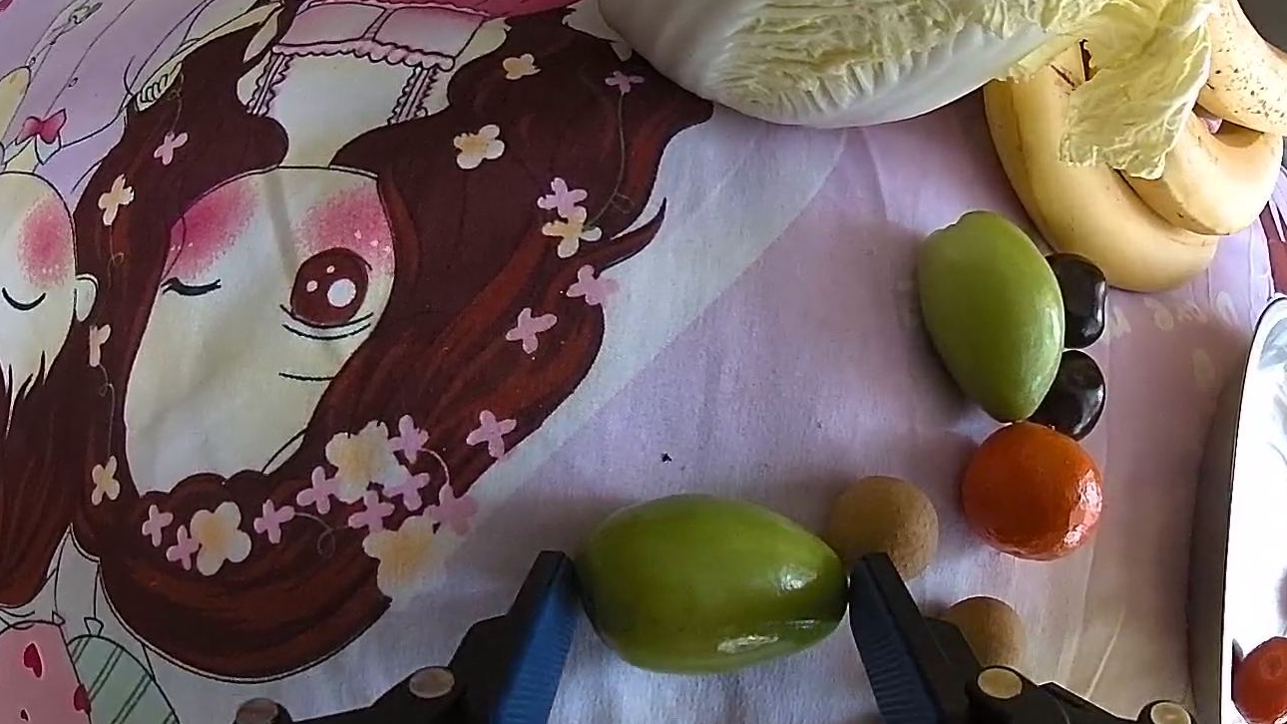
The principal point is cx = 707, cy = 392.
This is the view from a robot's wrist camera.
In m, what is the displacement from the camera's optical center to the dark cherry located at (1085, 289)? Use the axes x right, y down, z forward. (0.115, -0.037, 0.159)
Suppose the camera sits at the origin with axes x right, y down, z forward. Where, in m, is the tangerine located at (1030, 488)? (0.076, 0.018, 0.131)
